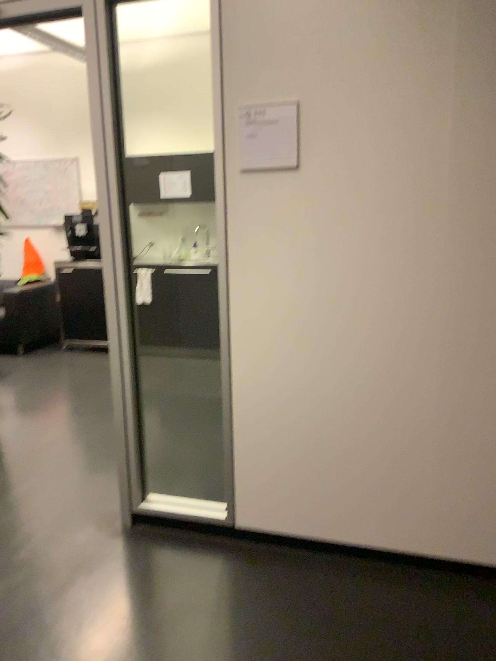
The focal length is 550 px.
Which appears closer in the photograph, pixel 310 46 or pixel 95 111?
pixel 310 46

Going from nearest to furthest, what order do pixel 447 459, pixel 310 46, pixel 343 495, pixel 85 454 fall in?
pixel 310 46, pixel 447 459, pixel 343 495, pixel 85 454

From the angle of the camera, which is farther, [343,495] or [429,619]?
[343,495]

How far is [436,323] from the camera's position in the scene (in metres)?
1.87

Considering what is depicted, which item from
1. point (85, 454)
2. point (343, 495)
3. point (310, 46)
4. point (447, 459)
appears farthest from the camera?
point (85, 454)

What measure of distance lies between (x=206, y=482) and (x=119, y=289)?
1177mm

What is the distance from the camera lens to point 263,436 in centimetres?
214

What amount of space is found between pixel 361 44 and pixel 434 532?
1.71m

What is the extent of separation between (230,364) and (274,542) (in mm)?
764

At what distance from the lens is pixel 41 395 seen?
13.5 feet

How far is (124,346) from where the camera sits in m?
2.25

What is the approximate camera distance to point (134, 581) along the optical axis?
2.06 meters

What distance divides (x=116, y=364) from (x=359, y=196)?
117cm

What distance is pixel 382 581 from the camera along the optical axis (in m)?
2.01

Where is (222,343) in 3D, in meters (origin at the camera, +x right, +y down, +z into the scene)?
(-0.10, 0.08, 2.12)

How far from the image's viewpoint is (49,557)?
221cm

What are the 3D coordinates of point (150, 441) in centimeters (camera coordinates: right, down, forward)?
(-58, 70, 327)

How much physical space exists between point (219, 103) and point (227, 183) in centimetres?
28

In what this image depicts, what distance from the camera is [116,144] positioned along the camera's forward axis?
2092 mm

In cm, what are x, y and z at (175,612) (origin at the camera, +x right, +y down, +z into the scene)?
(-24, 99, 189)

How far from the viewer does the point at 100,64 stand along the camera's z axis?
6.63 ft

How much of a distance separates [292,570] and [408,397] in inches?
31.4

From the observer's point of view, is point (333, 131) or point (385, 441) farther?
point (385, 441)
